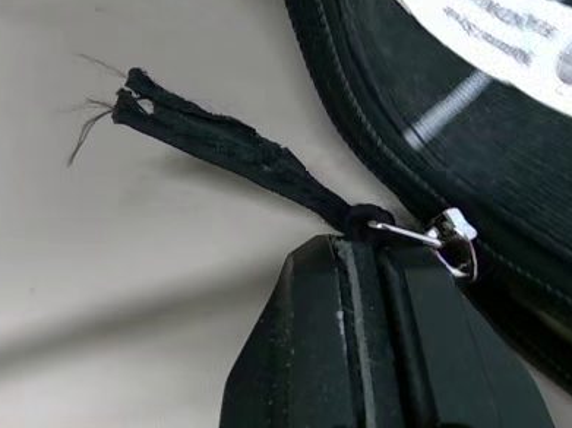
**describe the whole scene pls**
A dark gripper reaches in from the bottom, at a frayed black fabric pull attached to a silver zipper slider. The zipper runs along the curved edge of a black fabric item on the right, which has a white printed patch. It all sits on a plain, light-coloured surface.

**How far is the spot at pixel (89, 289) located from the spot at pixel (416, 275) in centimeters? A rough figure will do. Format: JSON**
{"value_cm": 6}

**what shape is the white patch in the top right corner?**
It has a curved, rounded edge, like part of a circle or oval cut off by the frame.

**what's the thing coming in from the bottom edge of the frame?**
It's the dark gripper's fingers.

